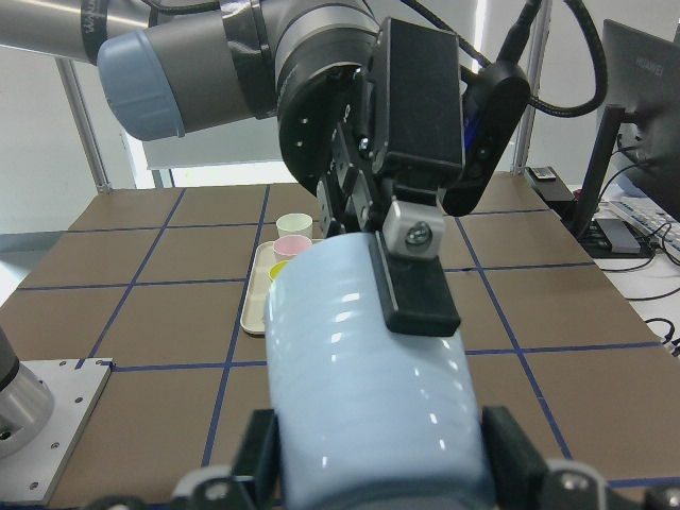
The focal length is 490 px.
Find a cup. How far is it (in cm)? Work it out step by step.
Position in the image: (295, 223)
Edge pixels: (276, 223), (311, 226)
Apparent size = √((311 - 276)² + (226 - 223)²) = 35 px
True size ≈ 7.7 cm
Distance from the camera = focal length × true size / apparent size = 490 × 7.7 / 35 = 107.8 cm
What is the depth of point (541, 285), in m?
0.967
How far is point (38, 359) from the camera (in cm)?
84.2
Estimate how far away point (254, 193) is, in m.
1.360
